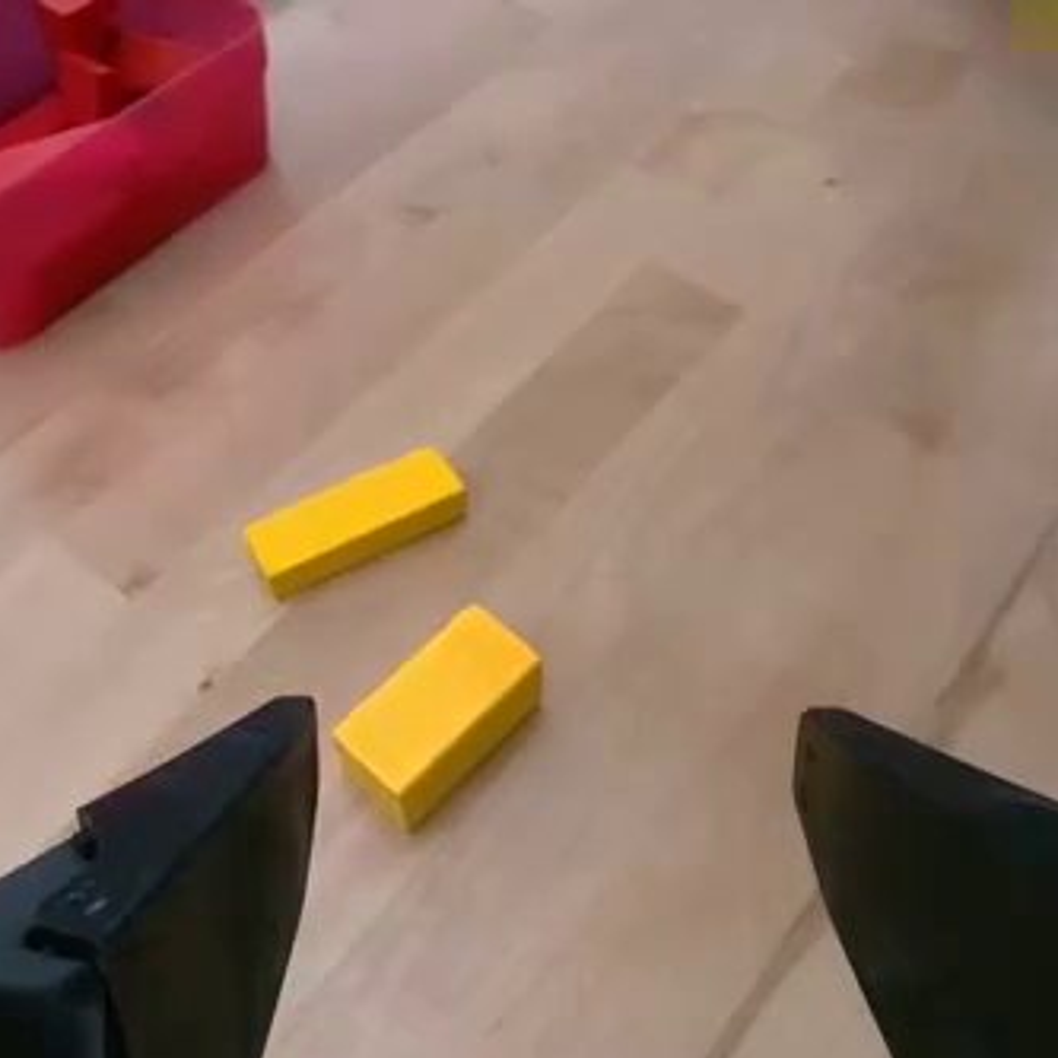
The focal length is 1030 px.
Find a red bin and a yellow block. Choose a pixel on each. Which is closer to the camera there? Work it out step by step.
Red bin: pixel (17, 258), depth ~ 40.4 cm
Yellow block: pixel (455, 700), depth ~ 30.2 cm
Depths: 30.2 < 40.4
Closer: yellow block
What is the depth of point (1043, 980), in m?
0.067
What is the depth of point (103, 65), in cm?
47.7
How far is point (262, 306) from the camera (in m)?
0.436
